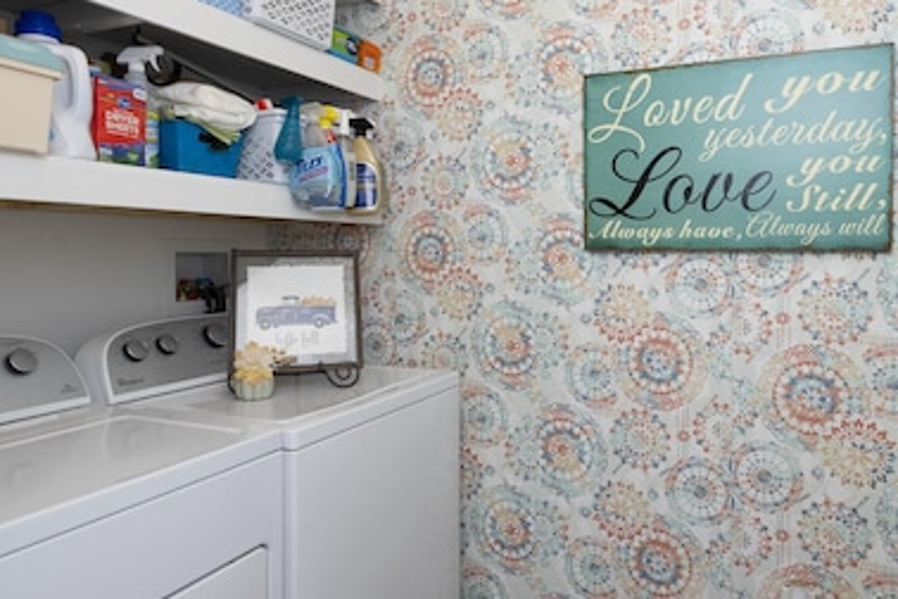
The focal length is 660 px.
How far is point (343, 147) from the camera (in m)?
1.83
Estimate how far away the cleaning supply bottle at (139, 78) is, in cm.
152.3
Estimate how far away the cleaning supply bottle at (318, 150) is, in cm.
177.1
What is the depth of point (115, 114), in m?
1.40
